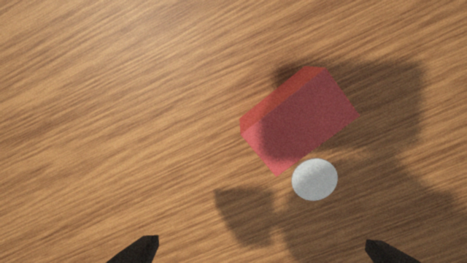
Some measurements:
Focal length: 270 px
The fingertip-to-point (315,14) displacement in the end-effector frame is 0.028 m right, 0.083 m up and 0.053 m forward.
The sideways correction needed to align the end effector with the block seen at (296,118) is 0.015 m right.
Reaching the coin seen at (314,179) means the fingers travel 0.033 m right, 0.000 m up and 0.054 m forward.
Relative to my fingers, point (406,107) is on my right.
